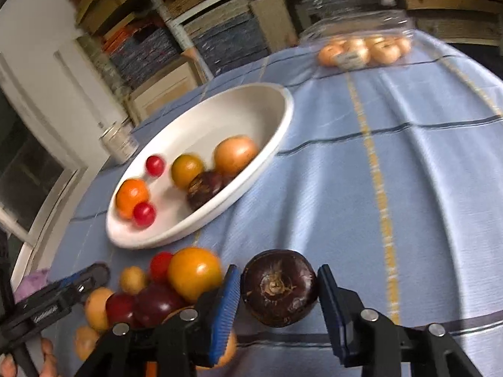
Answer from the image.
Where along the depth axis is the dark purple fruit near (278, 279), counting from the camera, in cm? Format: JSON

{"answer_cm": 10.7}

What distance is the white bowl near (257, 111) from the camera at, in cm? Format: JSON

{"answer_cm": 26.6}

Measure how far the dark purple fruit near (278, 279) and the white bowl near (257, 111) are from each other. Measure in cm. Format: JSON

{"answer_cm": 22.5}

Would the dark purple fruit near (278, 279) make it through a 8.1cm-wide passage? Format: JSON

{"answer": true}

